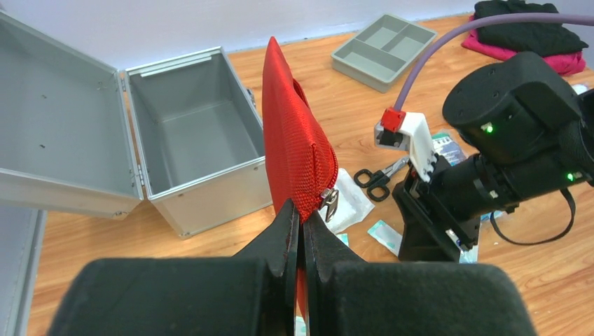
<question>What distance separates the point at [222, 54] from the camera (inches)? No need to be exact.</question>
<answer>19 inches</answer>
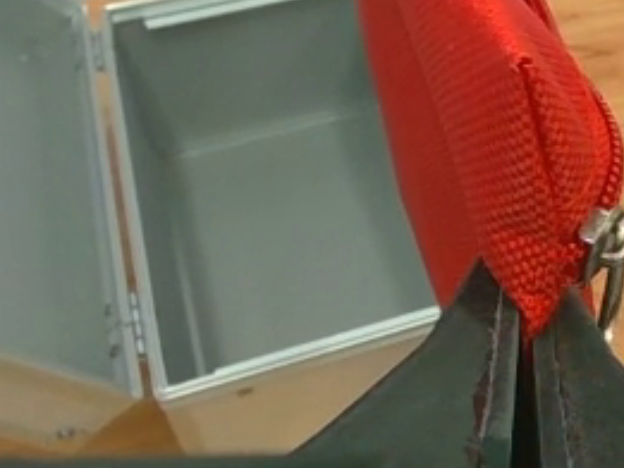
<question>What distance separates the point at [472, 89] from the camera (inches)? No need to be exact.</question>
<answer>5 inches</answer>
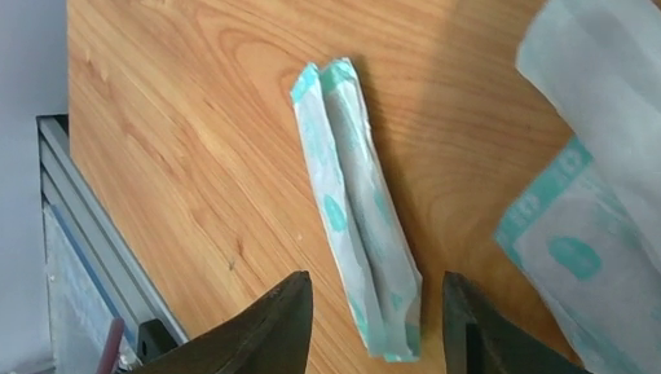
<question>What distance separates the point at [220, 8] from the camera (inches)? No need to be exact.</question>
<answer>9 inches</answer>
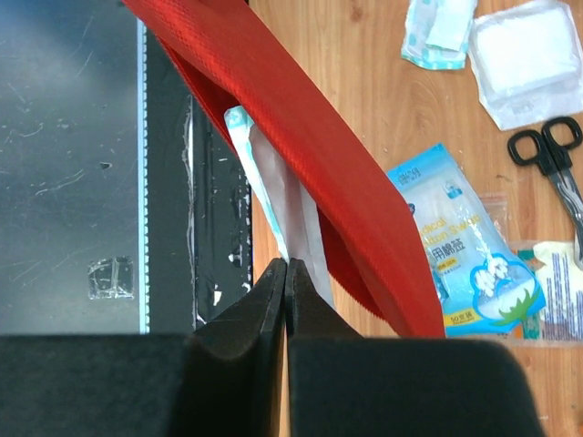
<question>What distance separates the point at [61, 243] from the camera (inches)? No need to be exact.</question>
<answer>18 inches</answer>
